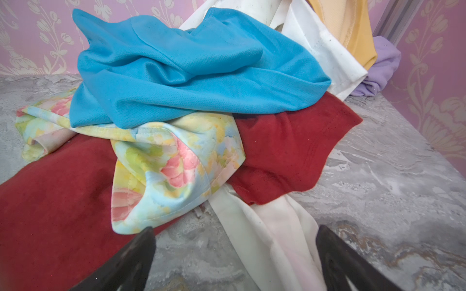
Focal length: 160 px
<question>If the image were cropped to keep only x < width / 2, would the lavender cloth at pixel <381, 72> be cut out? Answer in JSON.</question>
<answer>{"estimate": "yes"}</answer>
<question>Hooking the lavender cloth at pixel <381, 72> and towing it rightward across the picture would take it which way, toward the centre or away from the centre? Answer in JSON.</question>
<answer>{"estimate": "away from the centre"}</answer>
